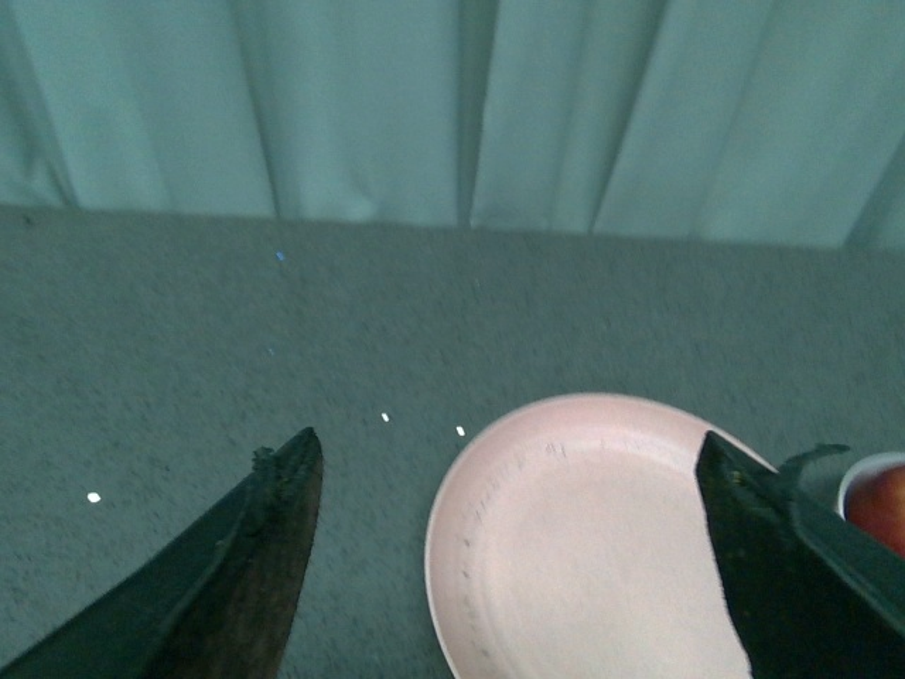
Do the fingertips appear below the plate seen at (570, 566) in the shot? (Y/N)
N.
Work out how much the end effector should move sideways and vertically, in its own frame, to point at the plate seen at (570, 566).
To line the gripper up with the plate seen at (570, 566) in its own frame, it should move 5.8 cm to the right and 20.1 cm down.
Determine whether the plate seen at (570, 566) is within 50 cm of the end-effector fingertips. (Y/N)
Y
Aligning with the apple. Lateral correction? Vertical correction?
Needs 22.3 cm to the right and 16.0 cm down to point at the apple.
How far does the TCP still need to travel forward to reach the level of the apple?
Approx. 14.5 cm.
